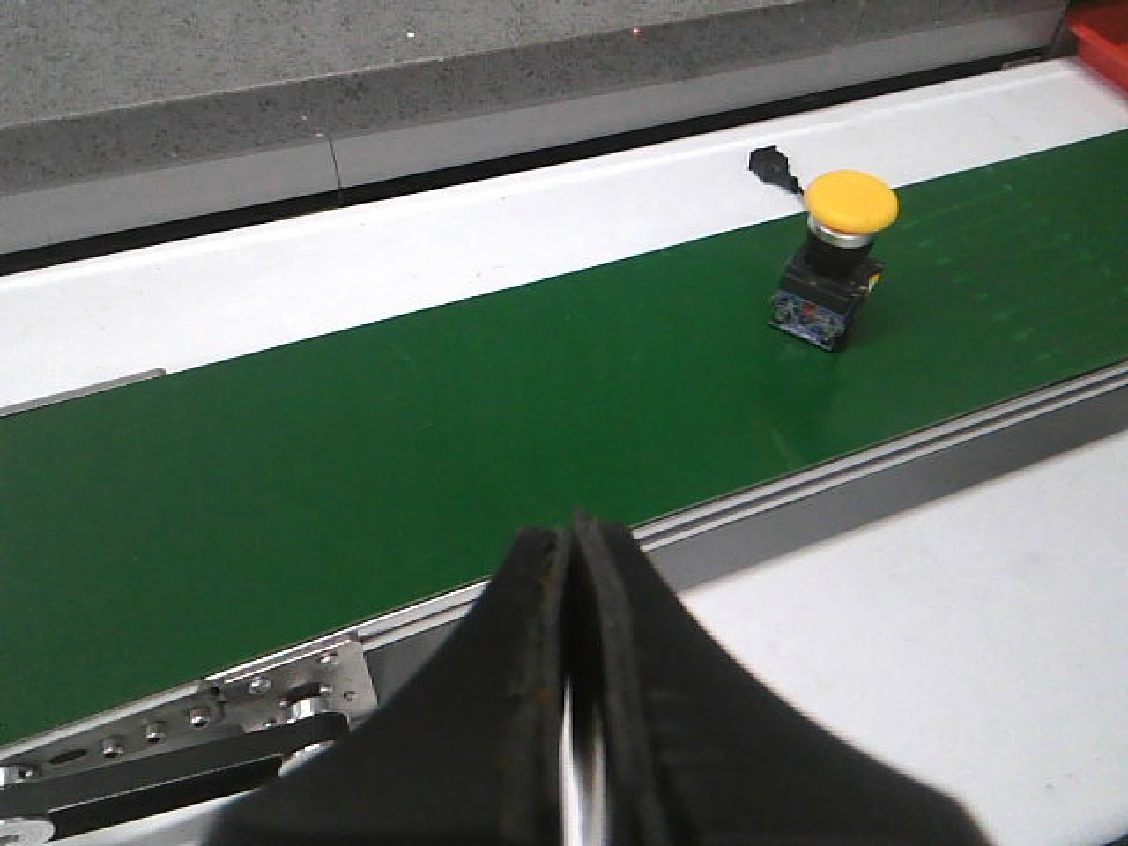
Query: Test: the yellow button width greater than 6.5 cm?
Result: No
